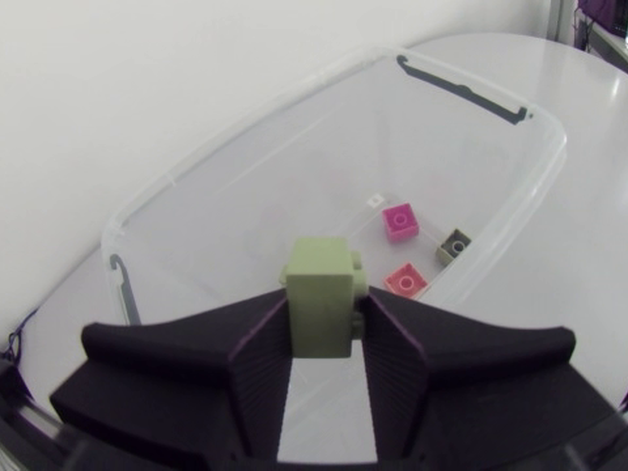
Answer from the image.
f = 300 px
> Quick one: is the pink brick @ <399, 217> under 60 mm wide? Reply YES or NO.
YES
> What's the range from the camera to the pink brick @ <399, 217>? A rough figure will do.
31 cm
